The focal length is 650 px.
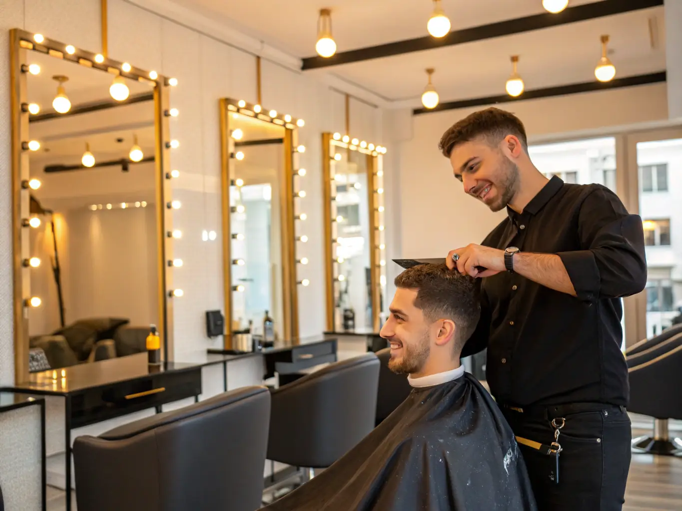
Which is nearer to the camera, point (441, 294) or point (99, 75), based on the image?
point (441, 294)

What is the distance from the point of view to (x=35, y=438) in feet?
8.11

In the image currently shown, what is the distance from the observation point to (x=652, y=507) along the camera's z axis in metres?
3.14

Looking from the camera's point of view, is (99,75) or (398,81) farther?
(398,81)

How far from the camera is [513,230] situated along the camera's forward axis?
5.10ft

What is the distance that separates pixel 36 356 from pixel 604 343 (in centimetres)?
226

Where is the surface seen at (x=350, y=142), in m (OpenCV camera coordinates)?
(0.08, -0.90, 5.20)

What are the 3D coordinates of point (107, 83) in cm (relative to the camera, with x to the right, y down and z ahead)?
(-110, -81, 309)

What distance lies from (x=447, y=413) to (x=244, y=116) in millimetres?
2997

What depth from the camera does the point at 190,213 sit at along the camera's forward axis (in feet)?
11.8

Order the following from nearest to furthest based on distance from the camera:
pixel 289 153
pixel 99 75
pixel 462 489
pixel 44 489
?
pixel 462 489
pixel 44 489
pixel 99 75
pixel 289 153

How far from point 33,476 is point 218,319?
1.41 metres

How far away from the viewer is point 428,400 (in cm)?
147

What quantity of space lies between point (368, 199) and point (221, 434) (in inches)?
148

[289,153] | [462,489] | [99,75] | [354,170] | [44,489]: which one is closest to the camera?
[462,489]

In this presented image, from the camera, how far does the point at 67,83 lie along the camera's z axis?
2877 mm

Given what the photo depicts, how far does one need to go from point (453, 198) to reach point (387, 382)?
296 cm

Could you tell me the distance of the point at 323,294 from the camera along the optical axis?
4.85 m

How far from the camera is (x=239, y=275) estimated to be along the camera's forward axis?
3.93 metres

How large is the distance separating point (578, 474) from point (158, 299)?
2507mm

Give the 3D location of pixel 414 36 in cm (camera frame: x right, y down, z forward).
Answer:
(46, -137, 407)

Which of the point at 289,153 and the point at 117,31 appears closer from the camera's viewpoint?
the point at 117,31

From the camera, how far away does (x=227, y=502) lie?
200 cm
